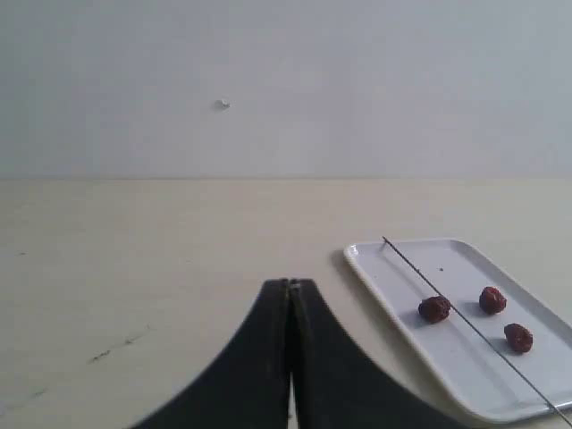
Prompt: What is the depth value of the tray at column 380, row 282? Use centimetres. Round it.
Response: About 51 centimeters.

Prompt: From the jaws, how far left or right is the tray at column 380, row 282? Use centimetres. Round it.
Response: 11 centimeters to the right.

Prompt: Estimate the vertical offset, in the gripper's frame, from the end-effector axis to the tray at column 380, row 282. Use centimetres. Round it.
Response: 20 centimeters down.

